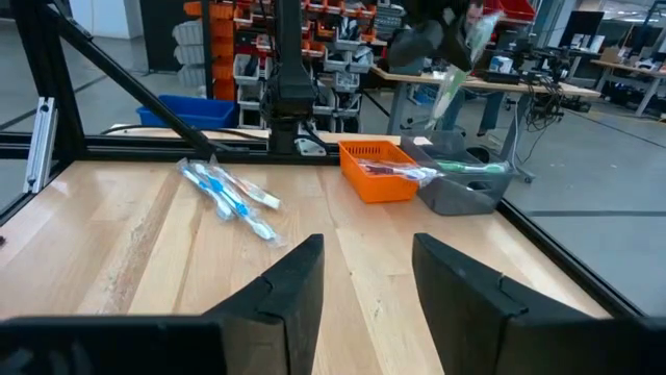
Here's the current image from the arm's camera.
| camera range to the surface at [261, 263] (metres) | 0.408 |
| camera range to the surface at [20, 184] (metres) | 0.507 |
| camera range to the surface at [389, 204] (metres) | 0.565 |
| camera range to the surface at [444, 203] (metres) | 0.541 |
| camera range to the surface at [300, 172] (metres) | 0.633 |
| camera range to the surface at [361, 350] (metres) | 0.318 |
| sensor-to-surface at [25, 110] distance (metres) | 2.781 |
